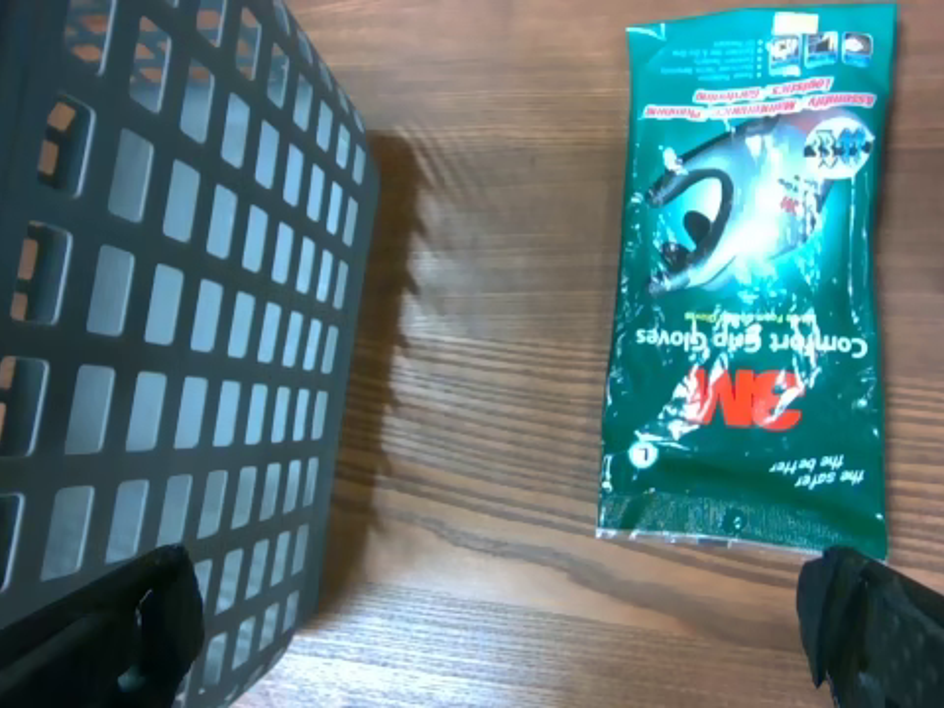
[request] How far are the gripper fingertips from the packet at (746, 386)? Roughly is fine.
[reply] approx 27 cm
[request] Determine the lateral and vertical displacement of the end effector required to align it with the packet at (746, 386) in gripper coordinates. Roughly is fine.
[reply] The gripper should go 12 cm to the right and 9 cm down.
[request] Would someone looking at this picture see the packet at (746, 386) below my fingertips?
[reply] No.
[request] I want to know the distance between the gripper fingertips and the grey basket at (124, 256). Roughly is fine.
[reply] Around 17 cm, I'd say.
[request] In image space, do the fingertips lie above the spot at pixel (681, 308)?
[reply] No.
